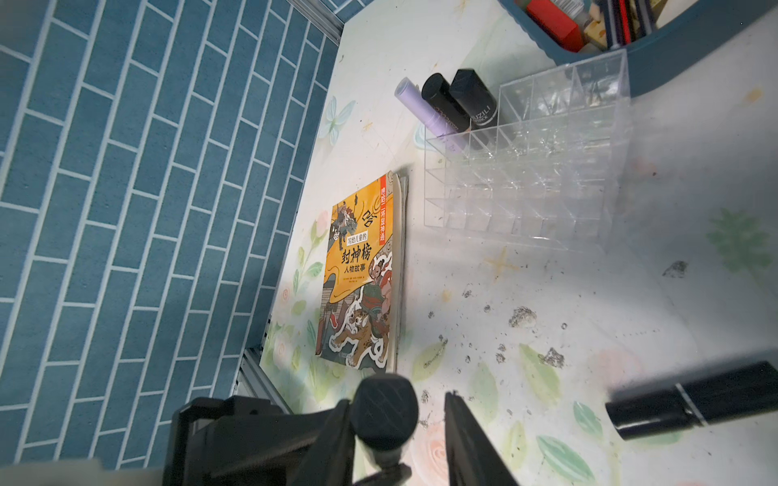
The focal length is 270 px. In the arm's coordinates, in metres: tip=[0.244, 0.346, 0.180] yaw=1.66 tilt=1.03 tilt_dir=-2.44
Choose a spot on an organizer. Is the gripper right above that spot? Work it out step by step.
Organizer: at (544, 183)
Going straight down, the gripper lands at: (547, 376)
Error right in the image ≈ 0.021 m
Error up in the image ≈ 0.147 m
Image right, in the arm's axes = (cos(yaw), sin(yaw)) = (cos(1.66), sin(1.66)) = (-0.089, 0.996)
Image up, in the arm's axes = (-sin(yaw), cos(yaw)) = (-0.996, -0.089)
Move = error right × image right + error up × image up = 0.021 × (-0.089, 0.996) + 0.147 × (-0.996, -0.089) = (-0.148, 0.008) m
Goal = tip + move = (0.244, 0.346) + (-0.148, 0.008) = (0.096, 0.354) m
Length of the move = √((-0.148)² + 0.008²) = 0.148 m
Lined up (within 0.02 m)? 0.148 ≥ 0.02, so no
